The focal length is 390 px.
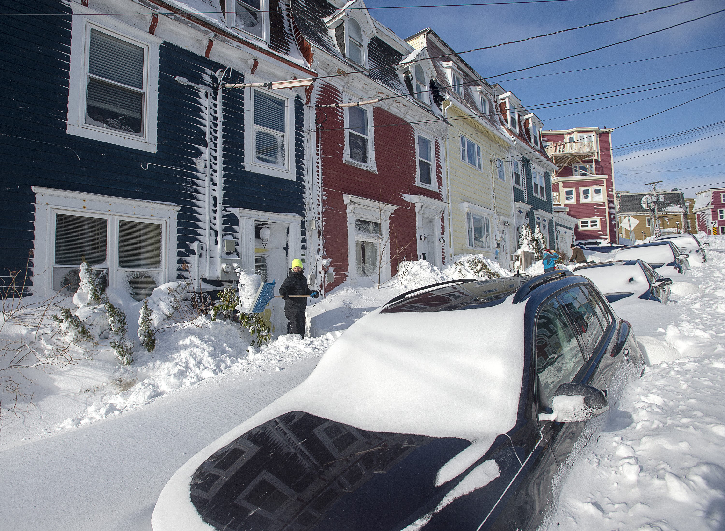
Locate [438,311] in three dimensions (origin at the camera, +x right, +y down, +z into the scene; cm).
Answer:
(50, 31, 260)

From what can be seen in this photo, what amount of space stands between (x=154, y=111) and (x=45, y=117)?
67.6 inches

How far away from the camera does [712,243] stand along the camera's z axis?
2778 cm

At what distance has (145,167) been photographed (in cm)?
723

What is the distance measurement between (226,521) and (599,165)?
45091 mm

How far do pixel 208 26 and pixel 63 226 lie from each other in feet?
15.6

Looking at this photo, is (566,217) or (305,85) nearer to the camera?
(305,85)

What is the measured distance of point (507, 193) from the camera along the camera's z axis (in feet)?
63.4

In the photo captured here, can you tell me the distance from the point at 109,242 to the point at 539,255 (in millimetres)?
17847

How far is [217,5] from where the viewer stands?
338 inches

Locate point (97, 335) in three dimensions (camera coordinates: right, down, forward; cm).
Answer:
(-360, 95, 534)

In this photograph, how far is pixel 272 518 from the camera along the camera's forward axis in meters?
1.49

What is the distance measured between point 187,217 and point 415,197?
7383 mm

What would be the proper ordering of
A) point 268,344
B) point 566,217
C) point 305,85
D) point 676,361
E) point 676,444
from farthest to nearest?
point 566,217 > point 305,85 > point 268,344 > point 676,361 > point 676,444

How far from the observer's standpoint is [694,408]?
271cm

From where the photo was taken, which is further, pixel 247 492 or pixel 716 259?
pixel 716 259

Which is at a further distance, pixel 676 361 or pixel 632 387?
pixel 676 361

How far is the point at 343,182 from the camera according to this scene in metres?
10.7

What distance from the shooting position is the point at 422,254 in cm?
1318

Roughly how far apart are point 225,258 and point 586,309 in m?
6.87

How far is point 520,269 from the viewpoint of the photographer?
1772 cm

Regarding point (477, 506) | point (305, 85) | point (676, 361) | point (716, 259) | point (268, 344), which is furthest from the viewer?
point (716, 259)

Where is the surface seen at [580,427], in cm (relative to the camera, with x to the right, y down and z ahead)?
(120, 89, 216)
